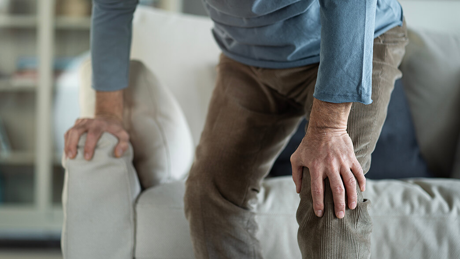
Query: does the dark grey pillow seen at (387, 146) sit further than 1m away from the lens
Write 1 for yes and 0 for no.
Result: 1
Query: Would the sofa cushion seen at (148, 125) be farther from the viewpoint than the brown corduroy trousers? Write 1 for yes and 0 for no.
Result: 1
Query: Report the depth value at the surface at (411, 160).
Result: 1.50m
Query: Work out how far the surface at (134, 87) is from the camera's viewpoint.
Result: 1.30m
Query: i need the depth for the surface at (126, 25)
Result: 1.18m
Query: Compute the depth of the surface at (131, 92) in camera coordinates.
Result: 1.30m
